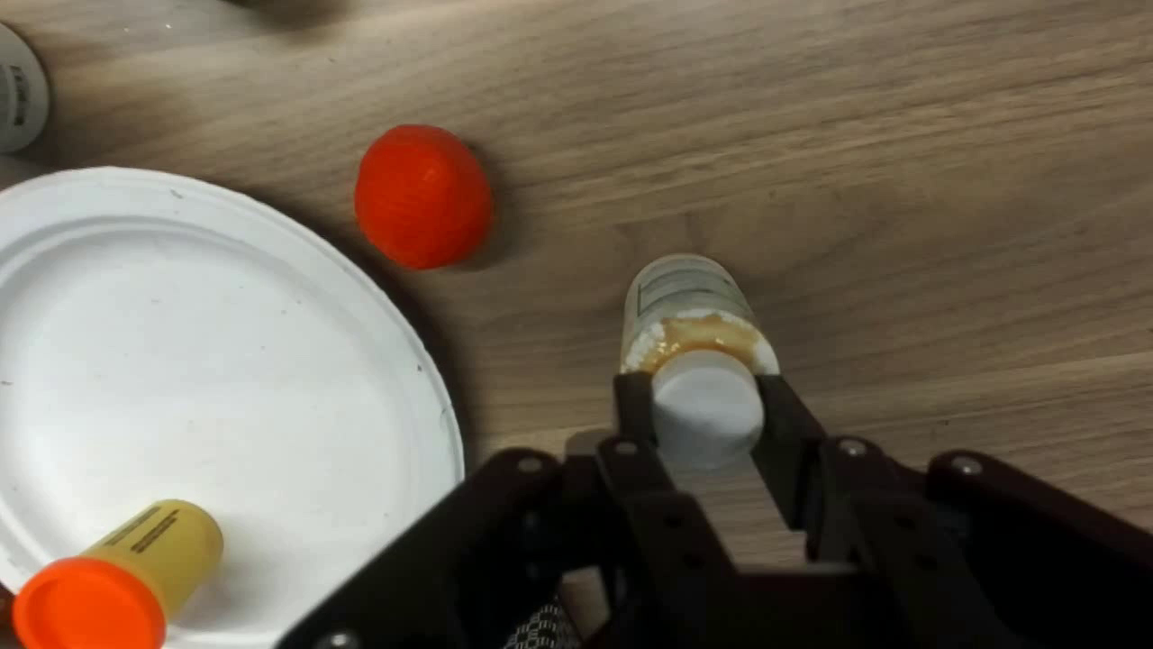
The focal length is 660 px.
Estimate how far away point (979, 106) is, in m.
0.217
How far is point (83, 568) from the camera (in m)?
0.229
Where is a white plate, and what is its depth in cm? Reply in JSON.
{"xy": [222, 379], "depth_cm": 26.2}
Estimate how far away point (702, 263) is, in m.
0.224
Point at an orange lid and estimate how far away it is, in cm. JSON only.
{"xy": [86, 607], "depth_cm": 23.1}
